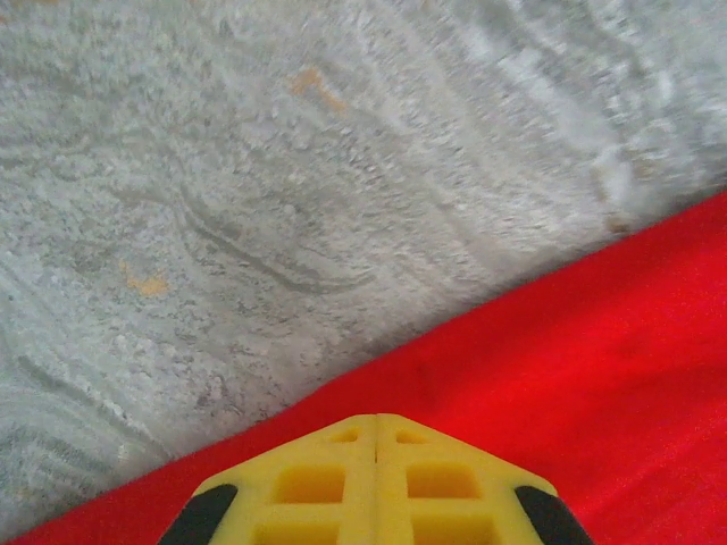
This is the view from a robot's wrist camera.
What is the Euclidean distance between the point at column 493, row 401 and the point at column 667, row 505? Answer in inches.
around 3.0 inches
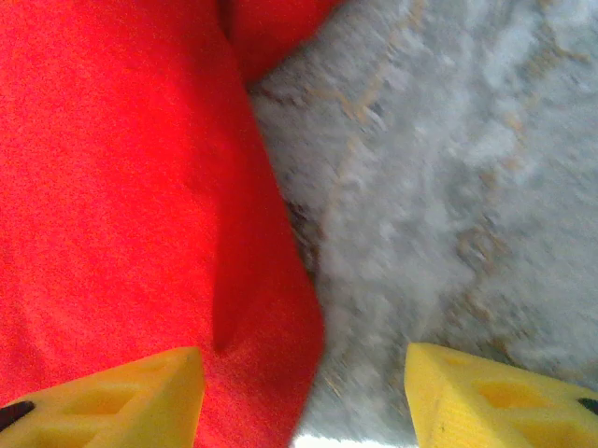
What is the Euclidean distance between the point at column 462, row 119 and the point at column 576, row 196? Answer in inches.
around 1.2 inches
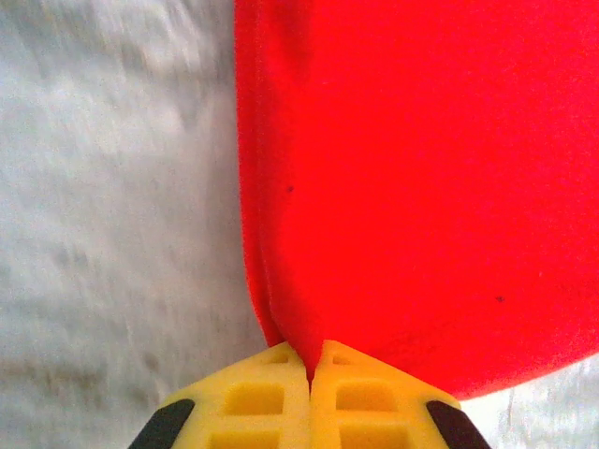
What is the Euclidean distance between the point at column 211, row 95 and the point at column 109, row 37? Answer in inches.
around 1.0 inches
